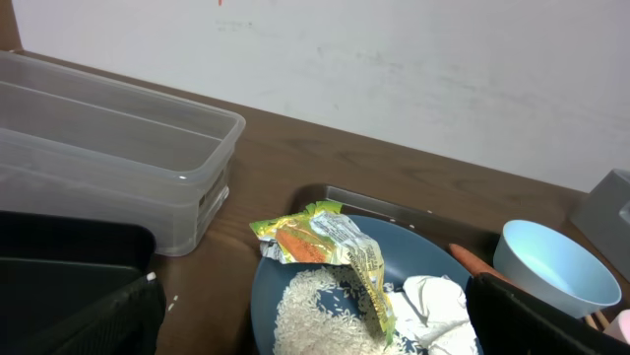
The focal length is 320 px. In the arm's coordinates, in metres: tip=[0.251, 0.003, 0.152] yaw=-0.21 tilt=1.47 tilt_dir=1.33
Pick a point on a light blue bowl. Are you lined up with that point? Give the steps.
Light blue bowl: at (552, 267)
Going straight down, the gripper lands: below the picture
Error right in the picture ≈ 0.331 m
Error up in the picture ≈ 0.204 m
Picture right, in the arm's axes = (cos(yaw), sin(yaw)) = (cos(-0.21), sin(-0.21)) = (0.978, -0.208)
Picture up, in the arm's axes = (-sin(yaw), cos(yaw)) = (0.208, 0.978)
Move = error right * picture right + error up * picture up = 0.331 * (0.978, -0.208) + 0.204 * (0.208, 0.978) = (0.366, 0.131) m
Target = tip + move = (0.251, 0.003) + (0.366, 0.131) = (0.617, 0.134) m
Length of the move = sqrt(0.366^2 + 0.131^2) = 0.389 m
Lined up (within 0.02 m)? 0.389 >= 0.02, so no
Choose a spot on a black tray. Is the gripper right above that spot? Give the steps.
Black tray: at (440, 230)
Going straight down, the gripper lands: below the picture
Error right in the picture ≈ 0.208 m
Error up in the picture ≈ 0.256 m
Picture right, in the arm's axes = (cos(yaw), sin(yaw)) = (cos(-0.21), sin(-0.21)) = (0.978, -0.208)
Picture up, in the arm's axes = (-sin(yaw), cos(yaw)) = (0.208, 0.978)
Move = error right * picture right + error up * picture up = 0.208 * (0.978, -0.208) + 0.256 * (0.208, 0.978) = (0.257, 0.207) m
Target = tip + move = (0.251, 0.003) + (0.257, 0.207) = (0.508, 0.210) m
Length of the move = sqrt(0.257^2 + 0.207^2) = 0.330 m
Lined up (within 0.02 m)? 0.330 >= 0.02, so no
